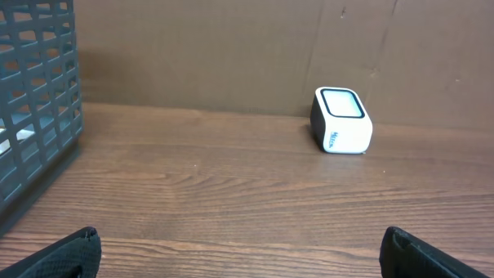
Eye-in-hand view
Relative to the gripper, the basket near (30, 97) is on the left.
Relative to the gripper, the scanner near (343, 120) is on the right.
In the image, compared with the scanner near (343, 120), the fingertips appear lower.
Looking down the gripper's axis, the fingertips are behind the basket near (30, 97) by 20.1 centimeters.
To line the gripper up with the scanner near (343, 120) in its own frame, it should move 19.0 centimeters to the right and 9.1 centimeters down.
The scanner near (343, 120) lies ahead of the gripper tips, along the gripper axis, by 37.2 centimeters.
